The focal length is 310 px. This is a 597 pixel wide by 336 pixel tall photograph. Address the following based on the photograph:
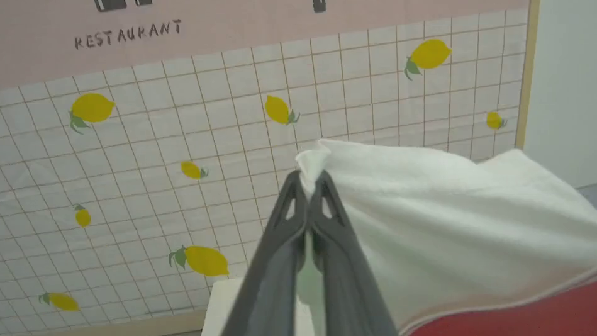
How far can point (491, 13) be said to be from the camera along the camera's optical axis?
524 mm

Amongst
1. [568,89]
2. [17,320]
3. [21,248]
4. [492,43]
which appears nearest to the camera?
[492,43]

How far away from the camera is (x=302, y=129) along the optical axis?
0.570 m

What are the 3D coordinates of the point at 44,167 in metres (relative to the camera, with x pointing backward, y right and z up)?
(-0.550, -0.471, 0.000)

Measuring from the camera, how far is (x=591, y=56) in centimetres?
74.2

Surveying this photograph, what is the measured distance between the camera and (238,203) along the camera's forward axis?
618 millimetres

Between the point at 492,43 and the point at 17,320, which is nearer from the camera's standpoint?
the point at 492,43

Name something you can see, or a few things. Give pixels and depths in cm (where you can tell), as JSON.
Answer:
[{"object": "garment", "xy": [460, 226]}, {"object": "panel", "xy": [145, 151], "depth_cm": 55.6}]

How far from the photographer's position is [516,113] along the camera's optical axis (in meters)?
0.601

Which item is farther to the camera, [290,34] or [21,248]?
[21,248]

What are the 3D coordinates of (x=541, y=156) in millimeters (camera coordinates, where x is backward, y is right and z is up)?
(-836, 674, 32)

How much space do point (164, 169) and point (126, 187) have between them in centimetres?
8.5

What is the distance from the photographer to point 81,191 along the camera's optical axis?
1.890 ft

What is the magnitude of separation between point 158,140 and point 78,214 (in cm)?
23.7

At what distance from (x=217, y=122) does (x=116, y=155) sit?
7.82 inches

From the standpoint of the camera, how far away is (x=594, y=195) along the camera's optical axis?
91.6cm

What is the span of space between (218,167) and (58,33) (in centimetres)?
33.4

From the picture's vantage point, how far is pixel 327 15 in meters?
0.499
